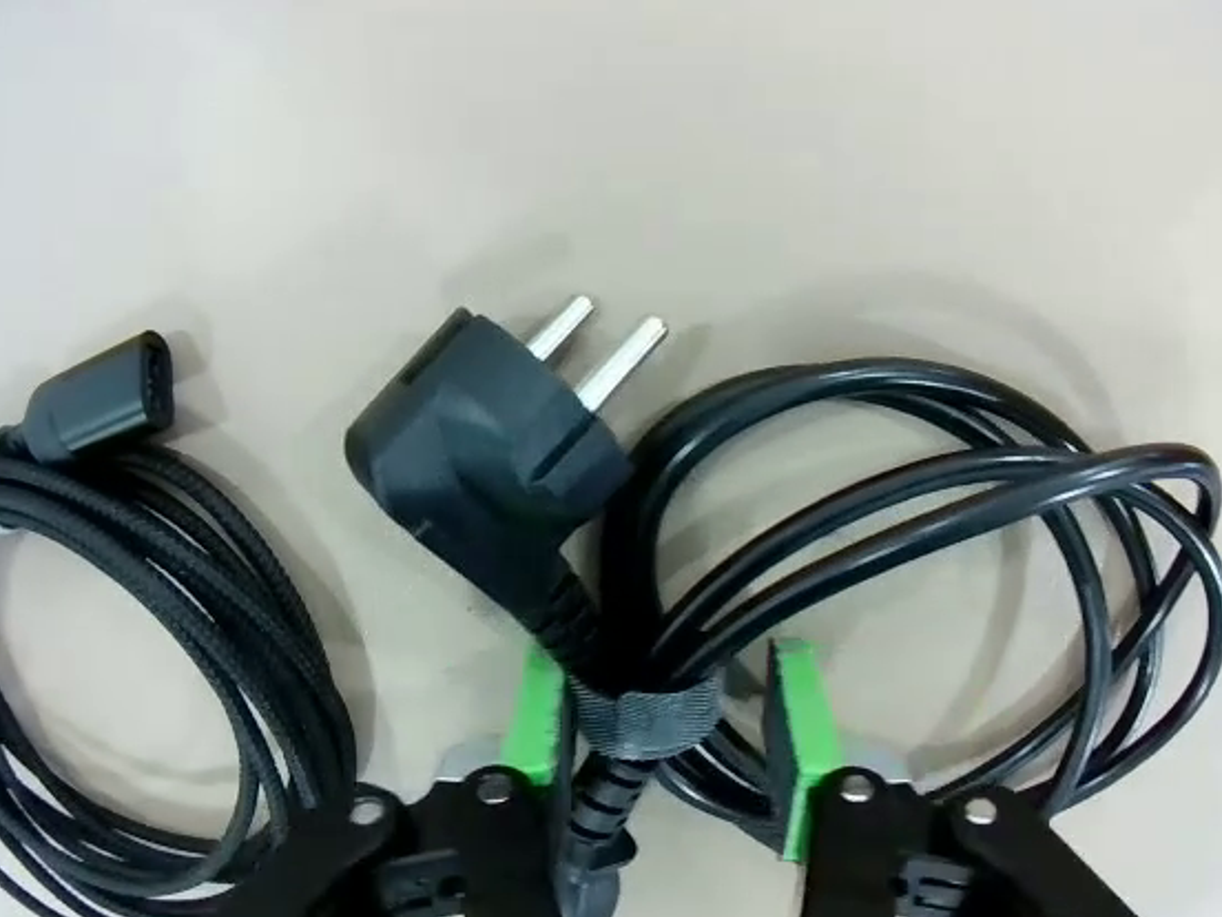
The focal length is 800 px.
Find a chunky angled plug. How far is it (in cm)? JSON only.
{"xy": [474, 461], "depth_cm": 11.0}
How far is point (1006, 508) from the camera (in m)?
0.124
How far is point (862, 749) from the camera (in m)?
0.167
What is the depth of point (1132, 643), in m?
0.157
